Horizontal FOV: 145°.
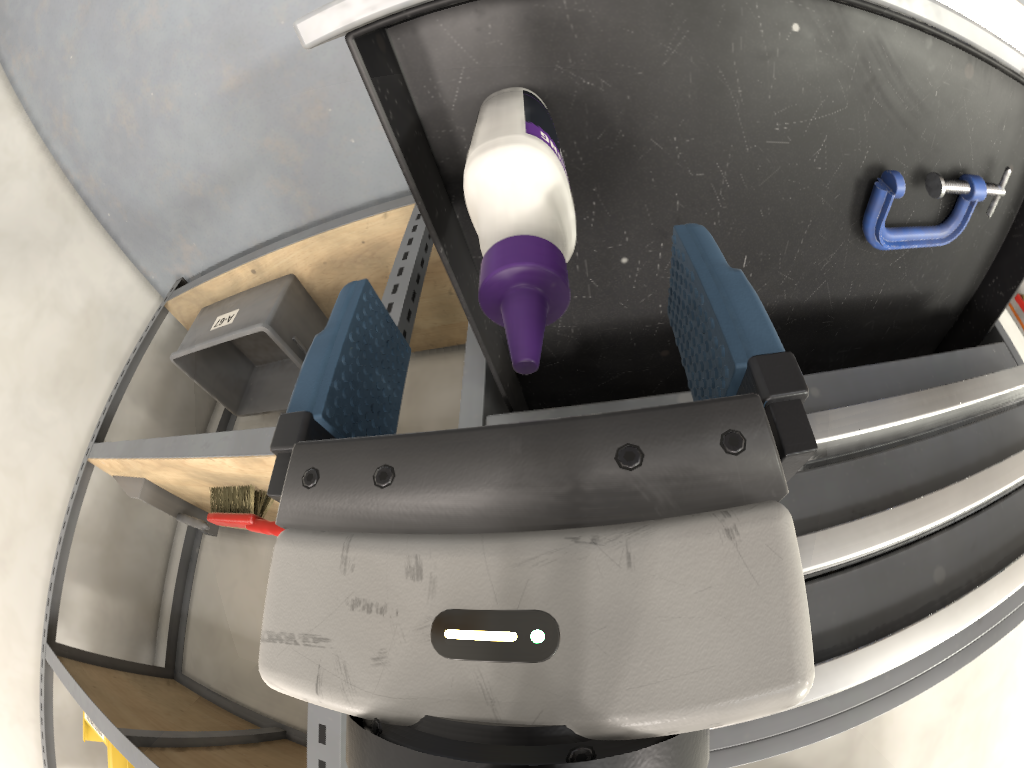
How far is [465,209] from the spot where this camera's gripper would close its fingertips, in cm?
15.8

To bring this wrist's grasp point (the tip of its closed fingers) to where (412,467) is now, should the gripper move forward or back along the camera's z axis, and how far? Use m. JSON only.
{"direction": "back", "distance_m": 0.058}

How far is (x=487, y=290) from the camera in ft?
0.40

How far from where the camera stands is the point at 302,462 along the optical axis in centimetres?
7.6

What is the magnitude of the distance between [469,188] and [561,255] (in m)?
0.05

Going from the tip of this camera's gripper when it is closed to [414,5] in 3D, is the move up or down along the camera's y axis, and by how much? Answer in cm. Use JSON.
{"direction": "up", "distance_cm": 11.7}

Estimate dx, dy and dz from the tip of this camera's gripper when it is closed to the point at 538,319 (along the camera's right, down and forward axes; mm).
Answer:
(4, 11, -14)

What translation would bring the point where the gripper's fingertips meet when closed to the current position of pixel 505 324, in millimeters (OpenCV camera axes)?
(-6, 12, -11)

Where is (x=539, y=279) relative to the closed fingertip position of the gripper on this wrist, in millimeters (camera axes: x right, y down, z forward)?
(4, -1, -12)

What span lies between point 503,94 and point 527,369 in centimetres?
15.9

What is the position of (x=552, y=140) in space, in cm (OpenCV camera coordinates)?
(1.7, -10.2, 14.8)

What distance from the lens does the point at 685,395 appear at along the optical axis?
0.30 meters

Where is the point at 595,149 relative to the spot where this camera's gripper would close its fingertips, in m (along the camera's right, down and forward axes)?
(0.047, -0.114, 0.088)

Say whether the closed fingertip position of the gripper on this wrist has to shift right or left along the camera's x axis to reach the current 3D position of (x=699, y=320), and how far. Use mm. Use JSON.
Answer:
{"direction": "right", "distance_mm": 44}

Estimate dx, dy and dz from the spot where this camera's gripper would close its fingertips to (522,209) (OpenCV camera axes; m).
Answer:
(0.000, -0.029, -0.001)

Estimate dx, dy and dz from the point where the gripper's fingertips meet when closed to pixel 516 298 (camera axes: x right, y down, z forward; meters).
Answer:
(-0.003, 0.005, -0.011)

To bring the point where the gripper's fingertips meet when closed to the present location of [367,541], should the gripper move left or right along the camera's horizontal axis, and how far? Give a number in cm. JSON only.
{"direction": "left", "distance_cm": 2.9}

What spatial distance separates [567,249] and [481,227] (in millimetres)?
38

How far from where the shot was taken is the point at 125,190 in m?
0.62

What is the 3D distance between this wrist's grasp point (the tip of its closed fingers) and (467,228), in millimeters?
164
